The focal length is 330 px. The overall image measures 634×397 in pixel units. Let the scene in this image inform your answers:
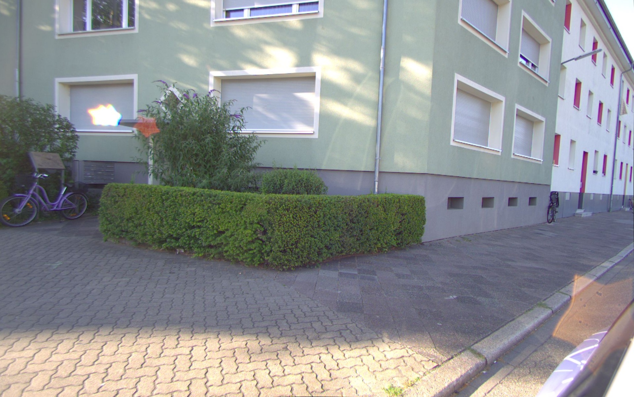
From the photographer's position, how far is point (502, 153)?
10142 mm

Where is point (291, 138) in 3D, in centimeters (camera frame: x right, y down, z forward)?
(-56, -140, 845)

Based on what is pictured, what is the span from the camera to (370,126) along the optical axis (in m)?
7.91

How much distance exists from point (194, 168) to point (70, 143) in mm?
4457

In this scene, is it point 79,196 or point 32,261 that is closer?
point 32,261

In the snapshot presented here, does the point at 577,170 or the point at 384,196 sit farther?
the point at 577,170

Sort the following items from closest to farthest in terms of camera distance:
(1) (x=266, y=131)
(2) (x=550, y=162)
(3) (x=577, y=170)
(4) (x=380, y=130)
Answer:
(4) (x=380, y=130) → (1) (x=266, y=131) → (2) (x=550, y=162) → (3) (x=577, y=170)

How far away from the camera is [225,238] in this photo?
4975mm

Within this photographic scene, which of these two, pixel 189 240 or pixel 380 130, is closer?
pixel 189 240

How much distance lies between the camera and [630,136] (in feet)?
89.1

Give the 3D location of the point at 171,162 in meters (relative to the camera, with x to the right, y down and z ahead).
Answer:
(-2.88, -0.62, 6.67)

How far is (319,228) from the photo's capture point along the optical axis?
17.0 feet

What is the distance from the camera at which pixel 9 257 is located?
186 inches

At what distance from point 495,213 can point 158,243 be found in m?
9.54

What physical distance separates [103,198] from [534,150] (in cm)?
1440

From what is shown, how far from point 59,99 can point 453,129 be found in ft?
39.1

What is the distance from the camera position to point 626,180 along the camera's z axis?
27.4m

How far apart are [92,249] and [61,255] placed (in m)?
0.42

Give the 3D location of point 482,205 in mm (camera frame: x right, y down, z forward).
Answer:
(5003, 316, 9632)

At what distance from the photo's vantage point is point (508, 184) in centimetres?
1075

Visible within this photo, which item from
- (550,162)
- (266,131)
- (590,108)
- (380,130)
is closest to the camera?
(380,130)

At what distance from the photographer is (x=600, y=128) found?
19.9 m

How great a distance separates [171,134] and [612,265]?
9074mm
